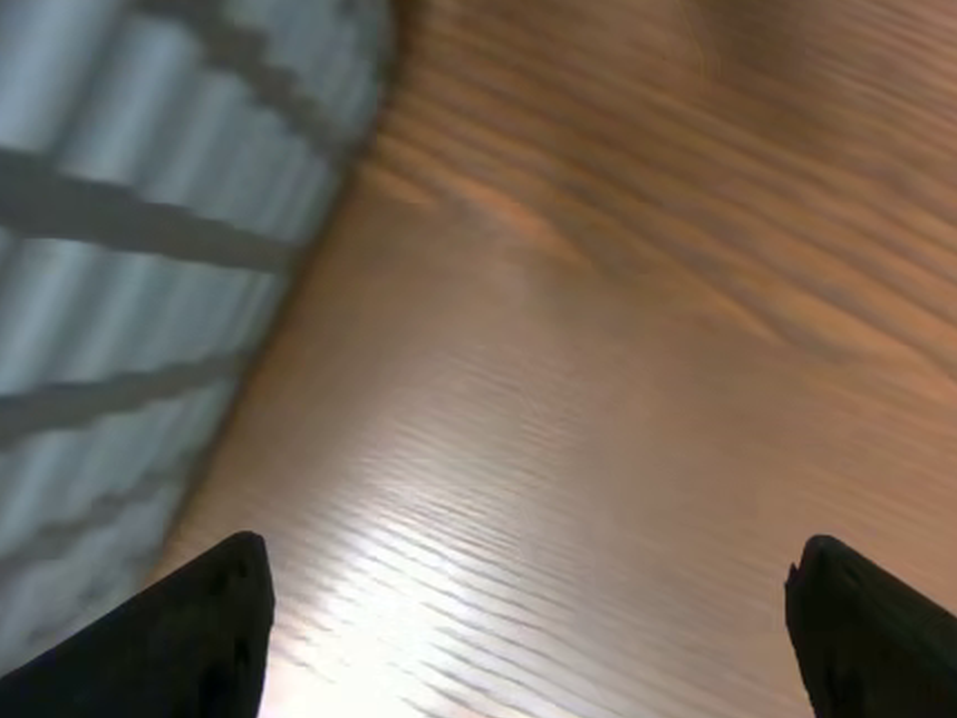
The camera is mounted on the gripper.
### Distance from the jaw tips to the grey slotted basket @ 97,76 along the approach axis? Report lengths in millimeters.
34mm

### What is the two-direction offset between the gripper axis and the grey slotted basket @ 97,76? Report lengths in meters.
left by 0.058m; up by 0.059m

